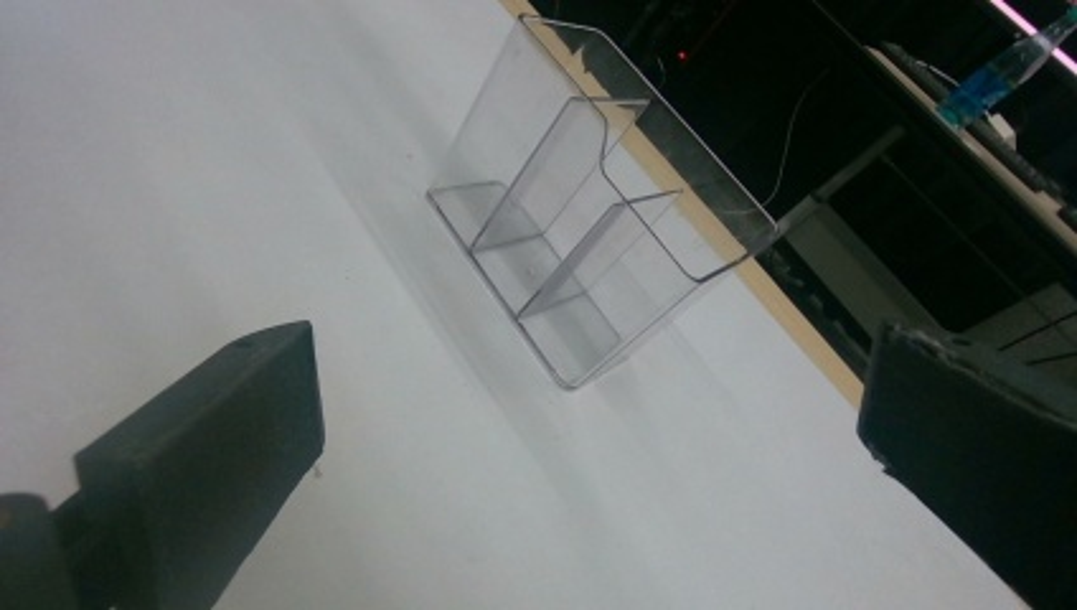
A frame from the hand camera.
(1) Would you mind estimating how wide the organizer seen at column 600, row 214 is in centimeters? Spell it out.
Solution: twelve centimetres
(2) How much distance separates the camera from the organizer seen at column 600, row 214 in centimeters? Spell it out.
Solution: twenty-one centimetres
